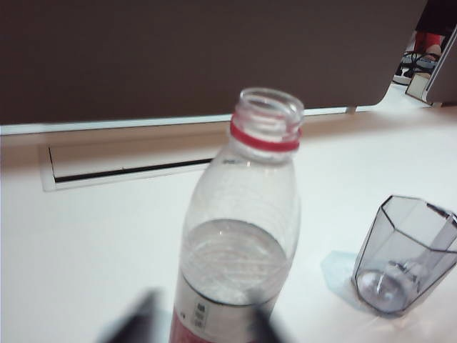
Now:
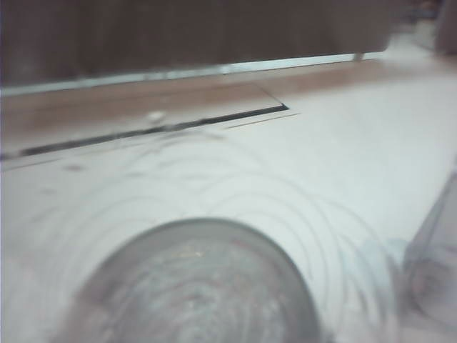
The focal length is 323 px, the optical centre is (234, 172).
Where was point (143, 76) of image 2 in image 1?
[173, 120]
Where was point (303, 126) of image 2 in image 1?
[295, 167]
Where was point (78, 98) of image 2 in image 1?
[126, 136]
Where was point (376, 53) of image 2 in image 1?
[368, 107]
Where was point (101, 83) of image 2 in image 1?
[141, 124]
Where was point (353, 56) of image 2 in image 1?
[346, 108]
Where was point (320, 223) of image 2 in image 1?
[298, 238]
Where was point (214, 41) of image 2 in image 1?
[230, 96]
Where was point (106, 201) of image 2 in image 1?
[150, 213]
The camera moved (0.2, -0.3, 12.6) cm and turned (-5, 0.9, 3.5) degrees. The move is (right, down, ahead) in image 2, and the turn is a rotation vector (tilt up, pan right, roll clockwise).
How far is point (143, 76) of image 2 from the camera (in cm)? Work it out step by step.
Match in image 1: (173, 120)
Lens distortion: small
Without the rotation = (173, 120) rotated by (5, -0.9, -3.5) degrees = (163, 94)
Disparity in x = 163 - 143 = 20 px
Pixels from centre = 163 - 234 = -71 px
Depth = (focal length * move right - pixels from centre * move ahead) / disparity = (323 * 0.2 - (-71) * 12.6) / 20 = (64.6 - (-894.6)) / 20 = 959.2 / 20 = 48.0 cm
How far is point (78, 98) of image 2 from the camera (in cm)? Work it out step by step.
Match in image 1: (126, 136)
Lens distortion: small
Without the rotation = (126, 136) rotated by (5, -0.9, -3.5) degrees = (116, 114)
Disparity in x = 116 - 78 = 38 px
Pixels from centre = 116 - 234 = -118 px
Depth = (focal length * move right - pixels from centre * move ahead) / disparity = (323 * 0.2 - (-118) * 12.6) / 38 = (64.6 - (-1486.8)) / 38 = 1551.4 / 38 = 40.8 cm
